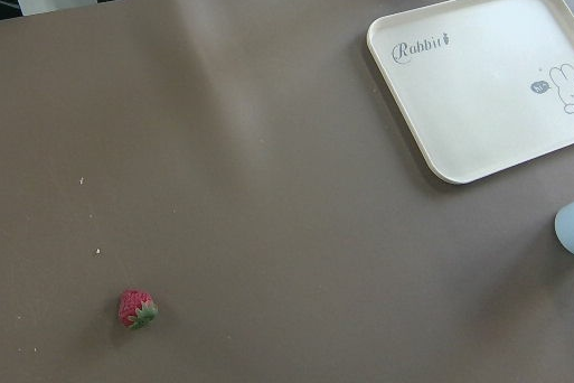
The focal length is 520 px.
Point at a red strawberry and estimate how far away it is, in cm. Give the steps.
Location: (138, 309)
Edges: (119, 309), (157, 309)
Size in the image = 157 − 119 = 38 px
Actual size ≈ 3.3 cm
Distance from the camera = focal length × actual size / size in the image = 520 × 3.3 / 38 = 45.2 cm
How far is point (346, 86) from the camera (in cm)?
60.9
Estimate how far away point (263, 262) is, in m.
0.514
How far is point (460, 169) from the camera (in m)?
0.590
